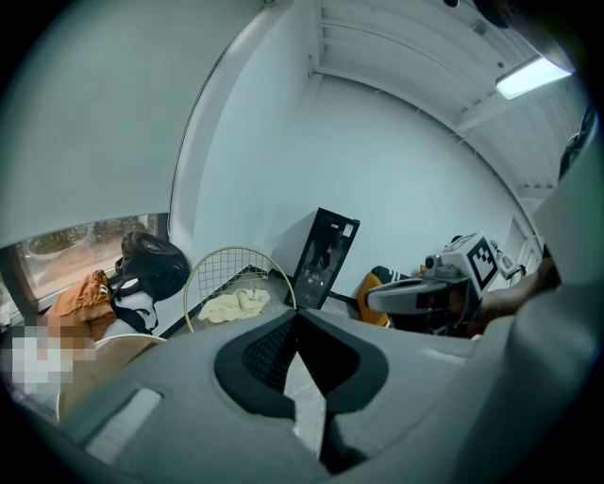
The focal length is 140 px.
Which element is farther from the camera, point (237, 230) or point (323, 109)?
point (323, 109)

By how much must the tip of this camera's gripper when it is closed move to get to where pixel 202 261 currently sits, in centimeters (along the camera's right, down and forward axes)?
(-42.4, 3.8, 43.5)

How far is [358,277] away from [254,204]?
152.3cm

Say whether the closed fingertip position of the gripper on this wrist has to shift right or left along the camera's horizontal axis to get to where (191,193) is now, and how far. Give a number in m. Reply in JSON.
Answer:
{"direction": "left", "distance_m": 0.603}

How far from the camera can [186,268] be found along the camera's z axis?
2.251 ft

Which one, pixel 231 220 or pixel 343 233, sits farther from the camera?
pixel 343 233

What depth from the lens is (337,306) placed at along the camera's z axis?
168.6 cm

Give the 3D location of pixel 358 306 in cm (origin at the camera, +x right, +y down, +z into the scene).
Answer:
(80.0, 90.1, 174.5)

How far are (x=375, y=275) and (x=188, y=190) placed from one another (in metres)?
1.968

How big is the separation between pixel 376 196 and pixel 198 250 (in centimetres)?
179.7

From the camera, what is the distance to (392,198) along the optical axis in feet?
4.922

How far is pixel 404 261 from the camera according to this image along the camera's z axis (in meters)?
1.619

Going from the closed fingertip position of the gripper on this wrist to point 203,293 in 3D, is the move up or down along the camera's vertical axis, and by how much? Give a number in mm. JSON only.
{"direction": "down", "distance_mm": 374}

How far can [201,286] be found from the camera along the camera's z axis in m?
0.936

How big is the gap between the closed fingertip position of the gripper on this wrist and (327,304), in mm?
1772

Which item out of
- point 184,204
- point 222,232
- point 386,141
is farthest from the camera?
point 386,141

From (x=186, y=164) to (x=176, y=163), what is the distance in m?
0.067

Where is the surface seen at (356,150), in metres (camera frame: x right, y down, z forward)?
(0.667, -1.041, 1.438)

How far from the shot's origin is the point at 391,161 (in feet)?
4.612

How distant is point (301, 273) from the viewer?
136.8 cm

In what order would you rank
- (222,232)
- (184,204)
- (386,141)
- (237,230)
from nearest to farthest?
(184,204), (222,232), (237,230), (386,141)

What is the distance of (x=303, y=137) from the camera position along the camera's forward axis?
4.820ft

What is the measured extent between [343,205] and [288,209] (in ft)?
2.158

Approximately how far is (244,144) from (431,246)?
2410 mm

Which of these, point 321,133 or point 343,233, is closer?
point 343,233

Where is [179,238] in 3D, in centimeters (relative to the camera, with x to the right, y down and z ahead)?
(-73.9, -0.9, 73.6)

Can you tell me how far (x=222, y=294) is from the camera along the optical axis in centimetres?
125.5
